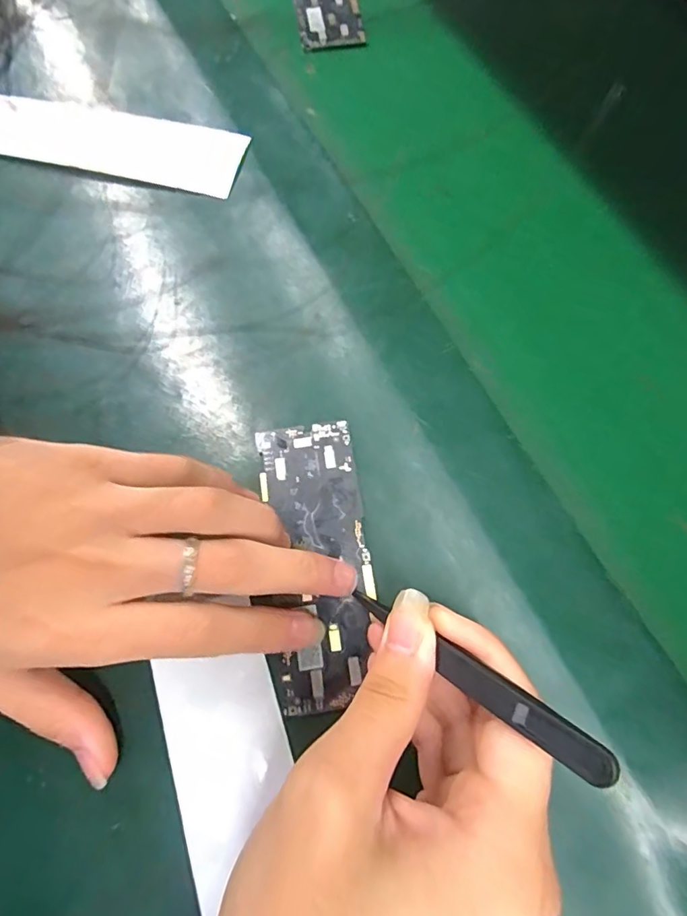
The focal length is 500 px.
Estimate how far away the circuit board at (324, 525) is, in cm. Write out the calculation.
Opposite edges: (291, 427), (332, 712)
Real size ≈ 12.9 cm
Size in pixels = √((332 − 291)² + (712 − 427)²) = 288 px
Depth = focal length × real size ÷ size in pixels = 500 × 12.9 ÷ 288 = 22.4 cm
